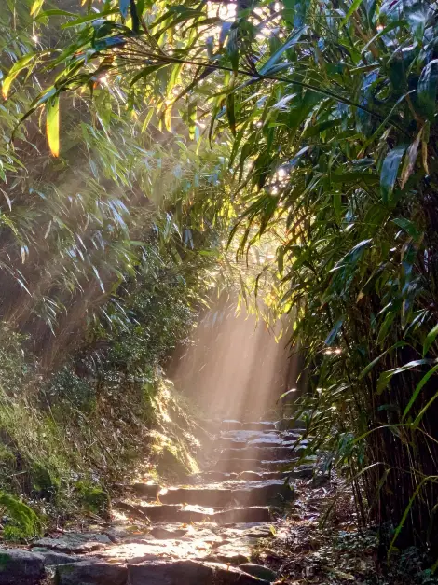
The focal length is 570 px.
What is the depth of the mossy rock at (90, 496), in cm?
413.3
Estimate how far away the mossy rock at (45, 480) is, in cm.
385.4
